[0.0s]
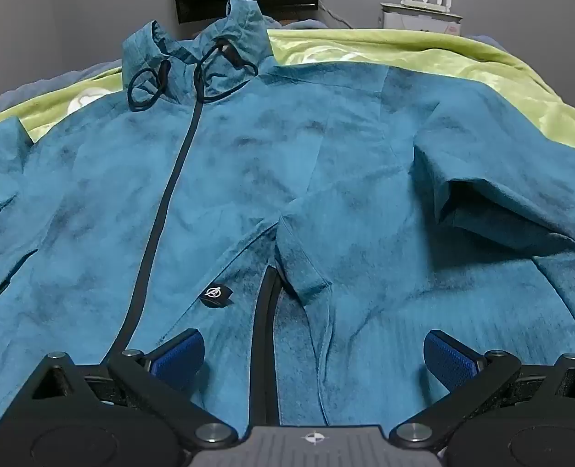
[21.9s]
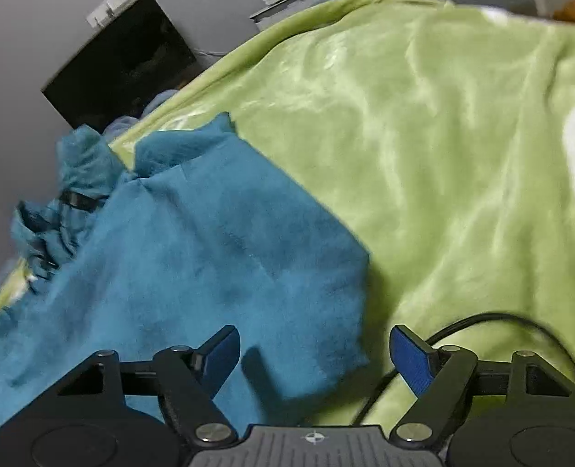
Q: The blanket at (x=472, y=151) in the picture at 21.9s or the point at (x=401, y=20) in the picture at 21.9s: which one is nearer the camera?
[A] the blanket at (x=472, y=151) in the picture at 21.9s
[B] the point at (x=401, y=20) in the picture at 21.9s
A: A
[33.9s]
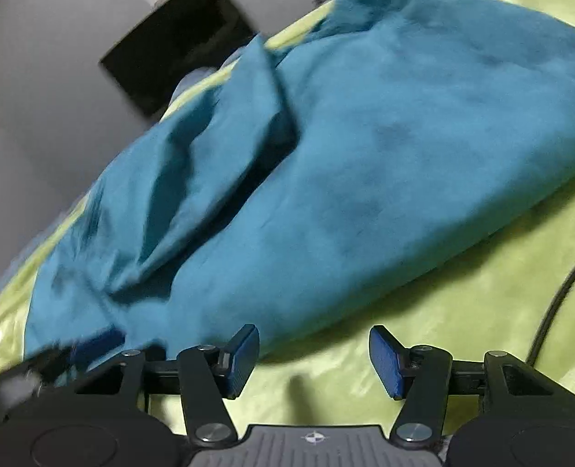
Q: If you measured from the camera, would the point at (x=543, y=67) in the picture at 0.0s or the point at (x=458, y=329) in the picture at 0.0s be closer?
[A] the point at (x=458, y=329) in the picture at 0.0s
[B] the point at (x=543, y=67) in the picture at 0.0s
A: A
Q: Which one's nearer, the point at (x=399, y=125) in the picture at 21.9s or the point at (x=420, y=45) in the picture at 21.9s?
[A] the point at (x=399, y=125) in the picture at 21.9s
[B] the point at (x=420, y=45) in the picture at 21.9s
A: A
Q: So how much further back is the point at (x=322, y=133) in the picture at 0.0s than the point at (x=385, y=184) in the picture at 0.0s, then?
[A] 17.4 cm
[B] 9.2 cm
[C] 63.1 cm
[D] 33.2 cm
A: B
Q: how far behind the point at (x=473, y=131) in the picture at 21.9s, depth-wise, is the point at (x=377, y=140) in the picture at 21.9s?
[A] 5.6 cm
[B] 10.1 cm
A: A
